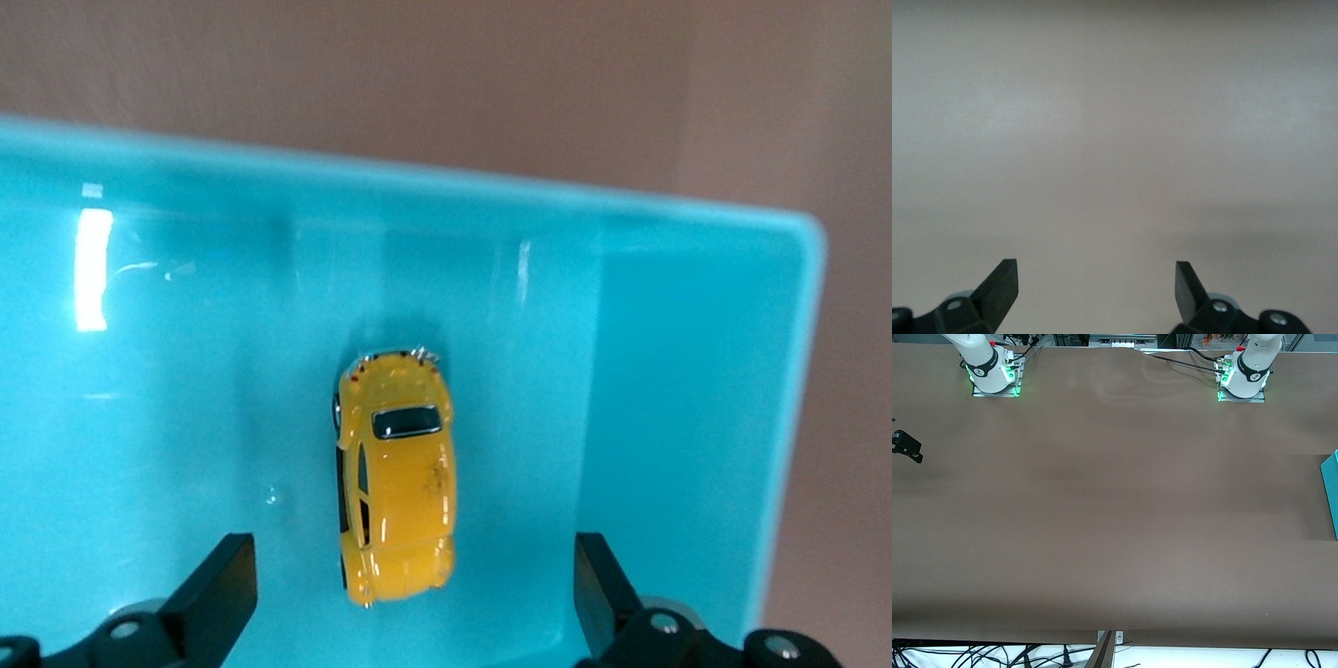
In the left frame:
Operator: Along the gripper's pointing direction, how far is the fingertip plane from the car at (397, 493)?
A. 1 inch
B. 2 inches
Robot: A. 1 inch
